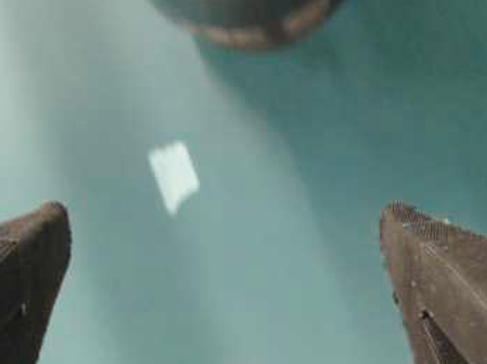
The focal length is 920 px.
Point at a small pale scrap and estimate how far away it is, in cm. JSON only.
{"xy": [171, 162], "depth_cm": 28.3}
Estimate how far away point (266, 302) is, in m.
0.281
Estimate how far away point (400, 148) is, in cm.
27.5
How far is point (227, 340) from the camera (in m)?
0.281
